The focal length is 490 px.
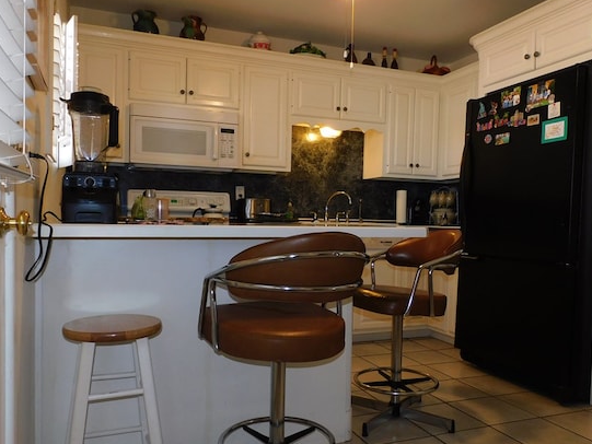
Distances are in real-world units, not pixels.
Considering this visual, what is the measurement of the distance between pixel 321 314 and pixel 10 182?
3.21 feet

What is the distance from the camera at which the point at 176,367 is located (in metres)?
1.89

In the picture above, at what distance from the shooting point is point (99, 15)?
150 inches

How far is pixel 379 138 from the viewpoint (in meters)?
4.37

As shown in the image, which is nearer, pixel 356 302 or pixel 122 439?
pixel 122 439

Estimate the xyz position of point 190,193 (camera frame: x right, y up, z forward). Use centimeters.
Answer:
(-86, 24, 401)

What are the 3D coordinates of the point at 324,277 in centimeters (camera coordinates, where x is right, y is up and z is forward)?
(8, -16, 142)

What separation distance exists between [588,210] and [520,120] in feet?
2.21

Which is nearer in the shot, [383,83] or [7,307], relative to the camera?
[7,307]

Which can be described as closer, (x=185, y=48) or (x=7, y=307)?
(x=7, y=307)

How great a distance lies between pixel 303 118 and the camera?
13.2 ft

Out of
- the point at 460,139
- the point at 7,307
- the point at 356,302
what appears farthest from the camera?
the point at 460,139

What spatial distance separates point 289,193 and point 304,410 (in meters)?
2.54

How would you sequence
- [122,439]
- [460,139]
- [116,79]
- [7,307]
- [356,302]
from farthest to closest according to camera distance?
1. [460,139]
2. [116,79]
3. [356,302]
4. [122,439]
5. [7,307]

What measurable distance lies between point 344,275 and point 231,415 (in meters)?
0.90

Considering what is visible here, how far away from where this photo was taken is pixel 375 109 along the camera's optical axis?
4246mm

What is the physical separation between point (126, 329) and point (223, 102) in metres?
2.63

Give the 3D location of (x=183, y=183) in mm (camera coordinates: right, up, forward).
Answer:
(-926, 318, 4028)

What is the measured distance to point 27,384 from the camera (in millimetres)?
1569

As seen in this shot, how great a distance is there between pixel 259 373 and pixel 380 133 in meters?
2.86

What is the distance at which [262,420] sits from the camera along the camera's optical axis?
1760 mm

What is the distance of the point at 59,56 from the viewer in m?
2.24

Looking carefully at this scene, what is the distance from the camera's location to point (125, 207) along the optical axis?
3.85 meters
